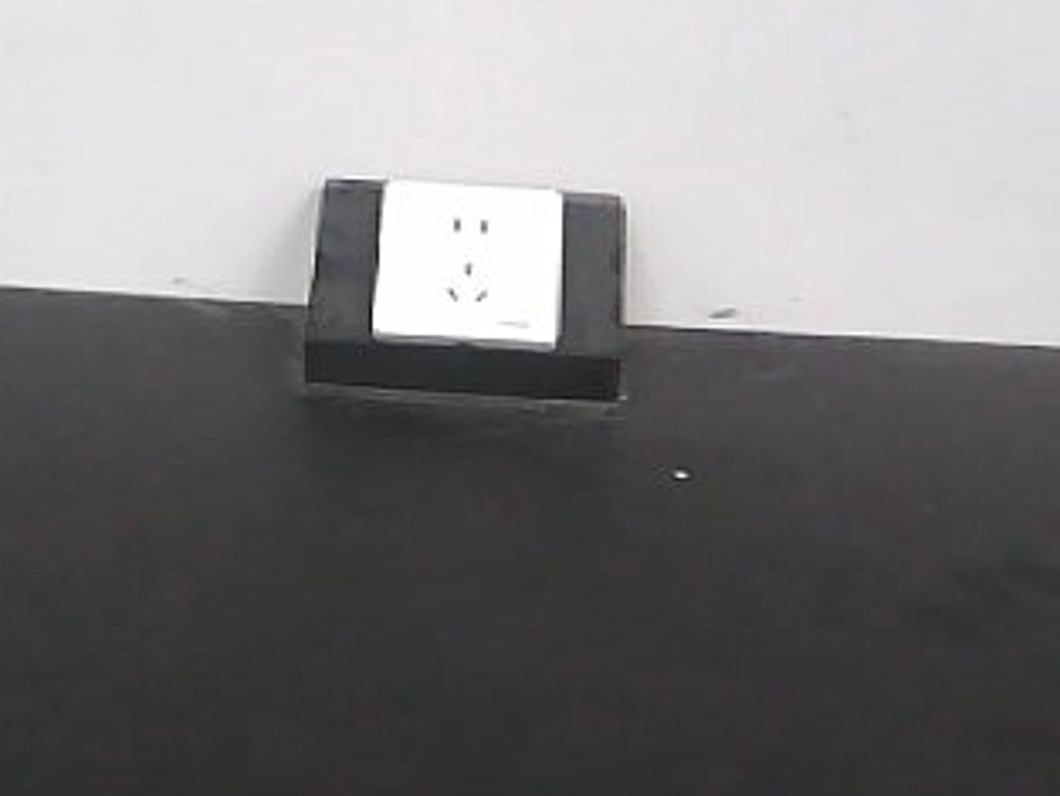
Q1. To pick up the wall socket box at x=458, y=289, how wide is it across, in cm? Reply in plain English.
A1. The width across the wall socket box at x=458, y=289 works out to 14.3 cm.

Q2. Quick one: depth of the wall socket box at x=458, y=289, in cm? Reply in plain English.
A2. The range from the camera to the wall socket box at x=458, y=289 is 77.5 cm.

